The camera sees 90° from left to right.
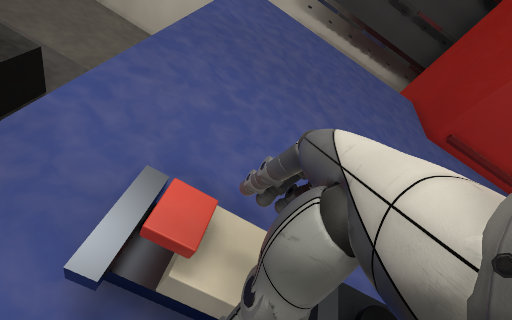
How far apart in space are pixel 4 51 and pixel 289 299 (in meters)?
1.43

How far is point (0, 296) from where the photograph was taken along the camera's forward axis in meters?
0.24

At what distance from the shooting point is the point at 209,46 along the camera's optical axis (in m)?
0.69

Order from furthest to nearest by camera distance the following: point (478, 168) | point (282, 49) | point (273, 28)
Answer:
point (478, 168) > point (273, 28) > point (282, 49)

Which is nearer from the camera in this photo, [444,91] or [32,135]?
[32,135]

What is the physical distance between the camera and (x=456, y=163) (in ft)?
3.63

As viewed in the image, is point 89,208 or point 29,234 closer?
point 29,234

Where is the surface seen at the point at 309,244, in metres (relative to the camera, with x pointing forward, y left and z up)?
(0.083, -0.017, -0.028)

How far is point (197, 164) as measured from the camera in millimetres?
441

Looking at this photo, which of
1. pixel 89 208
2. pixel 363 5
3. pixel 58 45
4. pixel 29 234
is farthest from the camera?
pixel 58 45

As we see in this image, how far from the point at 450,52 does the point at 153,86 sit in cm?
146.1

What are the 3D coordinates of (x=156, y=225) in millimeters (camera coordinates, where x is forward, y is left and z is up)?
(215, 84, -55)

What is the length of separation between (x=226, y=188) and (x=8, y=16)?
1969mm

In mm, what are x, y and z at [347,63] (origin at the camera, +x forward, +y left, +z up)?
(1209, -433, 457)

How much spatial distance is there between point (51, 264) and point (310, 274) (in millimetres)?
309

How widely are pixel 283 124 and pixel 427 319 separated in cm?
60.2

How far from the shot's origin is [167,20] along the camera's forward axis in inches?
76.87

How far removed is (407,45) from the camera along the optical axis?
152.0 cm

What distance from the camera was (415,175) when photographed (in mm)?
68

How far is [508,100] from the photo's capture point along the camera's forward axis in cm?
94.2

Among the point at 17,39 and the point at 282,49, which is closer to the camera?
the point at 282,49

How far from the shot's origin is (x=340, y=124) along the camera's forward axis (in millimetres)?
794

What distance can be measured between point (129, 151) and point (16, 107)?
3.902 feet
